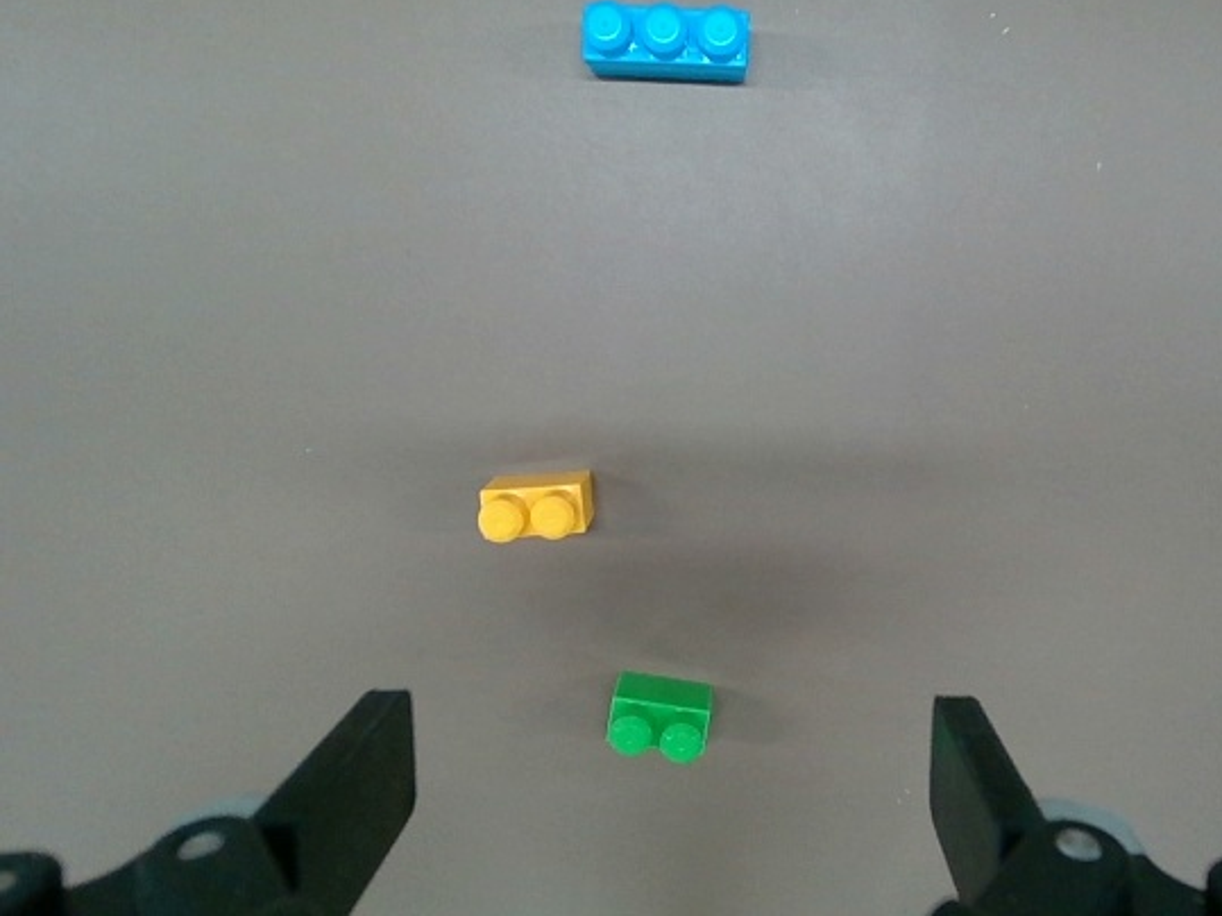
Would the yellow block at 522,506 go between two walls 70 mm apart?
Yep

